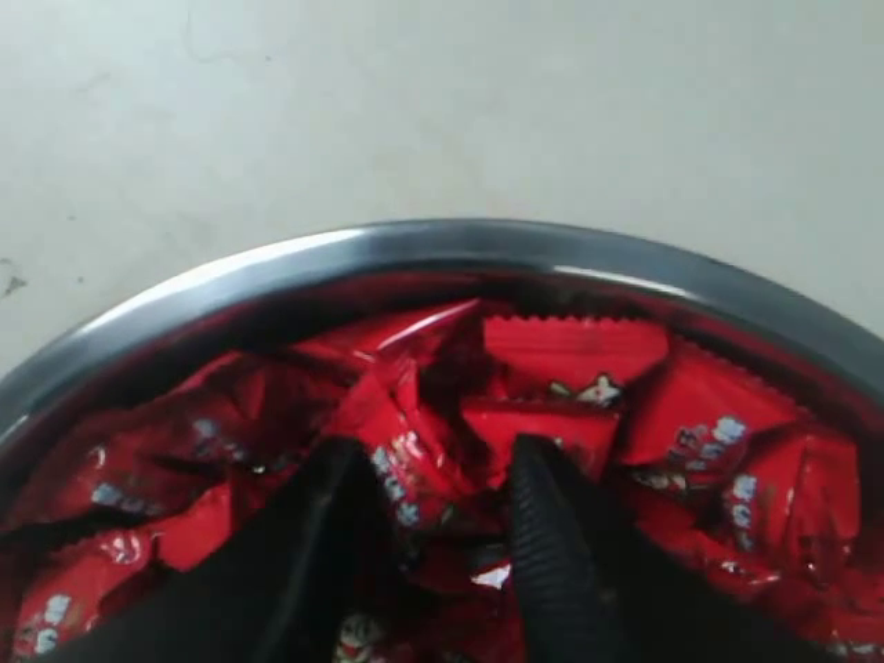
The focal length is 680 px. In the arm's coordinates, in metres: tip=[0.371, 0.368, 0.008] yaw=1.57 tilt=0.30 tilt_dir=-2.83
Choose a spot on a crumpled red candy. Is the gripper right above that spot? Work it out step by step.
Crumpled red candy: pixel (416, 448)
Going straight down, the gripper lands at: (436, 482)
Gap right in the image ≈ -0.002 m
Gap up in the image ≈ 0.009 m
Image right, in the arm's axes = (cos(yaw), sin(yaw)) = (cos(1.57), sin(1.57)) = (0.001, 1.000)
Image up, in the arm's axes = (-sin(yaw), cos(yaw)) = (-1.000, 0.001)
Move = gap right × image right + gap up × image up = -0.002 × (0.001, 1.000) + 0.009 × (-1.000, 0.001) = (-0.009, -0.002) m
Goal = tip + move = (0.371, 0.368) + (-0.009, -0.002) = (0.362, 0.366) m
Length of the move = √((-0.009)² + (-0.002)²) = 0.009 m
Lined up (within 0.02 m)? 0.009 < 0.02, so yes
